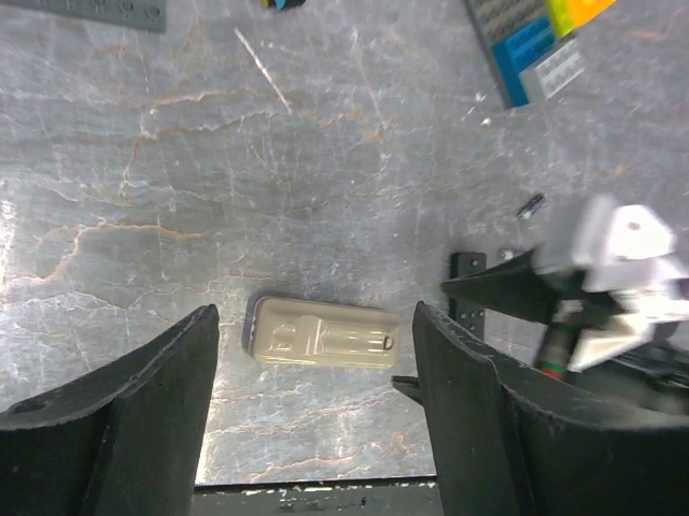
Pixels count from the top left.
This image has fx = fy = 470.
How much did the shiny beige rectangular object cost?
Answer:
I can't tell its price from the photo.
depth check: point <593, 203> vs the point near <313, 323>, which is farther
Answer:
point near <313, 323>
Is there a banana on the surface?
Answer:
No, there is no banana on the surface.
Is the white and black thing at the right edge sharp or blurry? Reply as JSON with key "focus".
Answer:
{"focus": "blurry"}
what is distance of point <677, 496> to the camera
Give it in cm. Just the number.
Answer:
4.7
